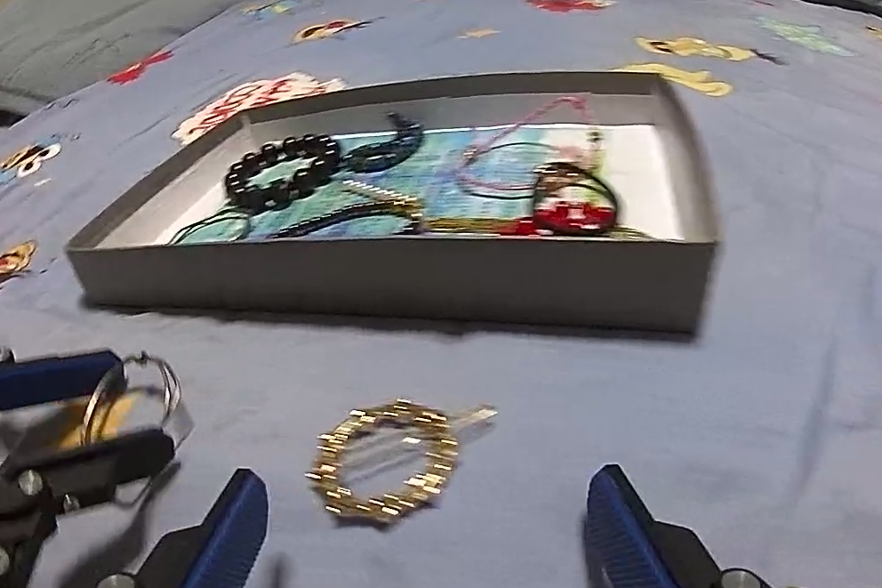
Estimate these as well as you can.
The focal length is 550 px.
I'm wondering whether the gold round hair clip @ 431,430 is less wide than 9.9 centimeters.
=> yes
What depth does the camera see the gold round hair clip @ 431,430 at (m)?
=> 0.152 meters
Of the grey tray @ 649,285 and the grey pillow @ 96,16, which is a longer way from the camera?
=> the grey pillow
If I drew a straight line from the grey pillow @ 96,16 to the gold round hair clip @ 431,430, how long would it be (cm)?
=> 109.3 centimeters
